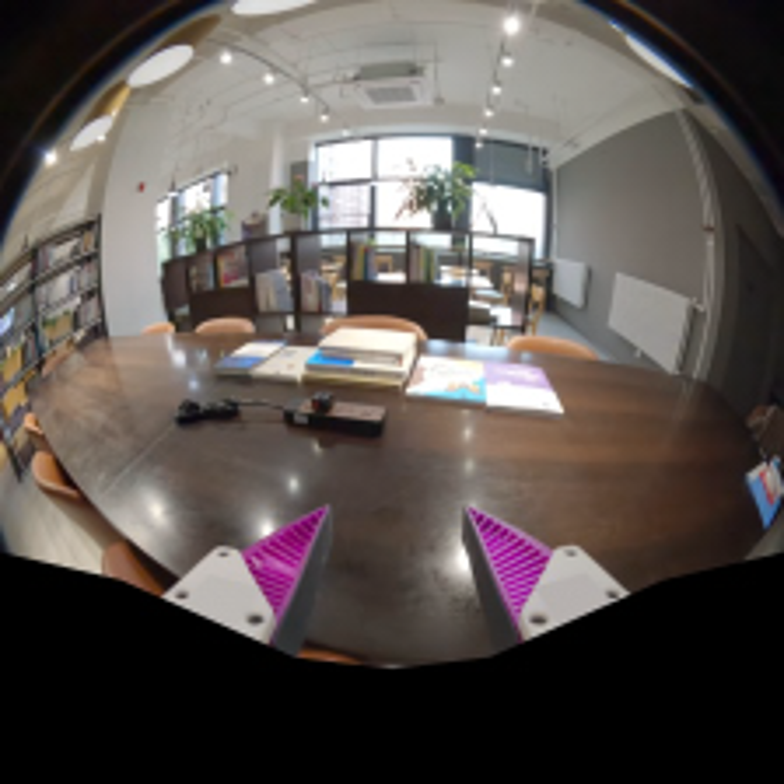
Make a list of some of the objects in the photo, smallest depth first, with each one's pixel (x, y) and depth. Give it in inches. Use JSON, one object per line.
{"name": "black power strip", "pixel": [369, 421], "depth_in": 23.3}
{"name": "thick white book", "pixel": [516, 390], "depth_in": 29.2}
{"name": "thick white book", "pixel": [393, 348], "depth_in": 30.9}
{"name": "thick white book", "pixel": [323, 365], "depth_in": 31.1}
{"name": "thick white book", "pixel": [285, 365], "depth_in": 34.0}
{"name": "orange chair", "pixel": [526, 344], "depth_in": 43.9}
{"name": "orange chair", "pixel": [397, 323], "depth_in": 47.5}
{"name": "orange chair", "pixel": [218, 327], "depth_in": 53.0}
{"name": "green potted plant", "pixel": [442, 190], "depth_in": 64.4}
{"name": "green potted plant", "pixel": [299, 201], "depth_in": 74.9}
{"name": "green potted plant", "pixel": [201, 229], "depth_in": 75.9}
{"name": "white radiator", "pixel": [568, 278], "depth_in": 173.2}

